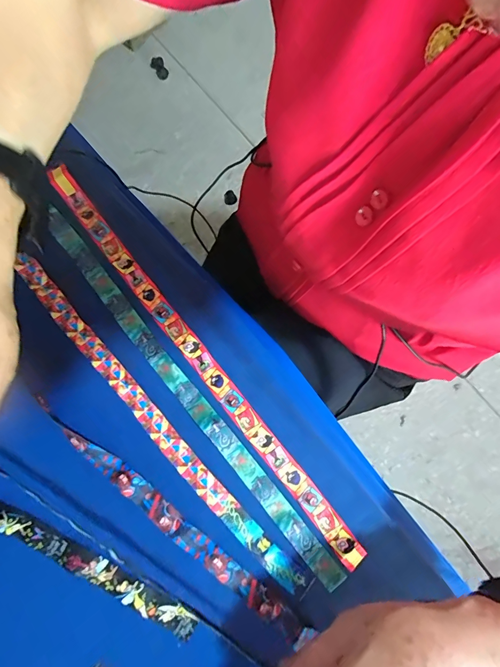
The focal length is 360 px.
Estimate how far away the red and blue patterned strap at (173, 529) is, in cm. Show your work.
Endpoints: (59, 423), (308, 639)
Real size ≈ 27.9 cm
Size in the image = sqrt((308 - 59)^2 + (639 - 423)^2) = 330 px
Depth = focal length * real size / size in the image = 360 * 27.9 / 330 = 30.4 cm
